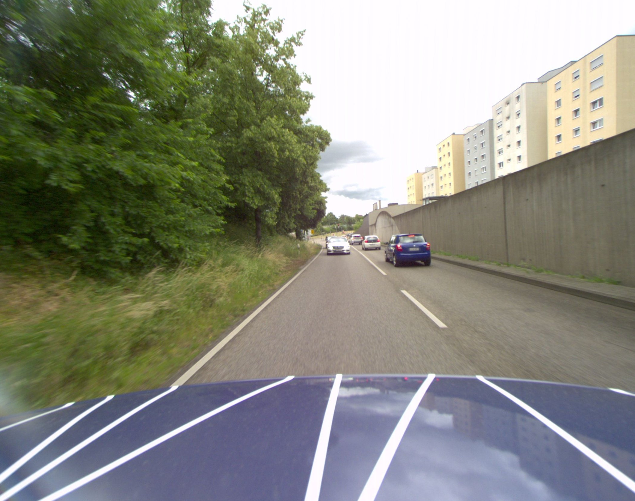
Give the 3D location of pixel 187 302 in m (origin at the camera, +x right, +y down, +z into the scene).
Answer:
(-2.30, 0.92, 5.19)

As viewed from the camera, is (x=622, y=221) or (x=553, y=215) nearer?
(x=622, y=221)

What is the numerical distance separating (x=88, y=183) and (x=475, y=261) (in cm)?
1316

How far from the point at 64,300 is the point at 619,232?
1112cm

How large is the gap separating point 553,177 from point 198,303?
9624 mm

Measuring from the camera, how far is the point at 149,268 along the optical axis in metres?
6.67

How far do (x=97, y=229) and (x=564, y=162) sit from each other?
1115cm

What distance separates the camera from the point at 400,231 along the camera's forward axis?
27923mm

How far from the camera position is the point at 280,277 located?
38.2 ft

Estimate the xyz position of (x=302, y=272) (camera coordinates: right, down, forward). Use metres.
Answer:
(-0.62, 0.99, 12.97)

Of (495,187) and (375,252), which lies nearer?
(495,187)

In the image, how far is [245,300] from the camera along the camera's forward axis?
7251 millimetres

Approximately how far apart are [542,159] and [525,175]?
49397mm

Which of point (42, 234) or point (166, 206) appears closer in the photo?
point (42, 234)

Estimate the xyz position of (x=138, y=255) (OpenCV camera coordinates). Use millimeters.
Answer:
(-4041, 94, 6670)

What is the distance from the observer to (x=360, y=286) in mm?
8784

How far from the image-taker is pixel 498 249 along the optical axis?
1001 centimetres

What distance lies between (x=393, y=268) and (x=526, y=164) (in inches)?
1895

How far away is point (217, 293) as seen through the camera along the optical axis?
243 inches

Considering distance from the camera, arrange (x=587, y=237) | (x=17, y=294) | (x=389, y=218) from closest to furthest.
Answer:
(x=17, y=294), (x=587, y=237), (x=389, y=218)

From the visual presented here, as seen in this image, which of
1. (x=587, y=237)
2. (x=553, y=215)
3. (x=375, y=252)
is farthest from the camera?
(x=375, y=252)

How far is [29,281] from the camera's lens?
5.24m

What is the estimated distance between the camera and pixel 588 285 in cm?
619
